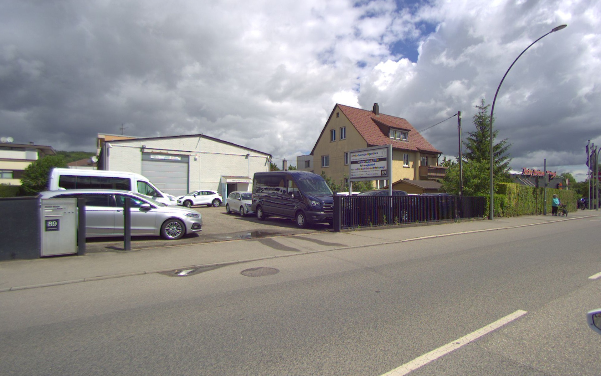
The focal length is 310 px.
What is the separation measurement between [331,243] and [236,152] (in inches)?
948

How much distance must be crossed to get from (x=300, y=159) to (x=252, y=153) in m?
45.8

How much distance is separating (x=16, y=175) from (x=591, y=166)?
8169cm

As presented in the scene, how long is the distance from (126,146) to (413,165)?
29.4 meters

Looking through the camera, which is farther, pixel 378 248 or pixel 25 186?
pixel 25 186

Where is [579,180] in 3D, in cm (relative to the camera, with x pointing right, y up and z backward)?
(3996, 139, -4449)

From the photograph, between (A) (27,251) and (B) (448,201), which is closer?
(A) (27,251)

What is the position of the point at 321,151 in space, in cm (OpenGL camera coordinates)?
(229, 448, -3712)

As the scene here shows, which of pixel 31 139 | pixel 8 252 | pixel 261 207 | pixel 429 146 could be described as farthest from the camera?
pixel 31 139

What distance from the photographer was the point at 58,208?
707 cm

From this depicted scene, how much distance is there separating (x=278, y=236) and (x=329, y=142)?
2708 centimetres

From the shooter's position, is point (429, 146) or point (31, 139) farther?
point (31, 139)

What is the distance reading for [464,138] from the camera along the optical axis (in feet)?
88.5

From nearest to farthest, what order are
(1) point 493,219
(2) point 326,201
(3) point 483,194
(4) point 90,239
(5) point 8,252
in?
(5) point 8,252 → (4) point 90,239 → (2) point 326,201 → (1) point 493,219 → (3) point 483,194

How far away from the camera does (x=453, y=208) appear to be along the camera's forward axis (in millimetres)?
16722

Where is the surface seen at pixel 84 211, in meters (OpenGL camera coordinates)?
(-6.06, -0.57, -8.56)

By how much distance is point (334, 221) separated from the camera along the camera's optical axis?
1191cm

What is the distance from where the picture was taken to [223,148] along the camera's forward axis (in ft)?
101

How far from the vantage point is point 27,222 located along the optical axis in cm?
675

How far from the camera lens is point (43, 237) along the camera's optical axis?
6950 mm

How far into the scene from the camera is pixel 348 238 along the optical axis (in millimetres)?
10112

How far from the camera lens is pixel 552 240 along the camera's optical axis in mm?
9874

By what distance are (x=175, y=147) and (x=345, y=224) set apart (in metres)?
21.4
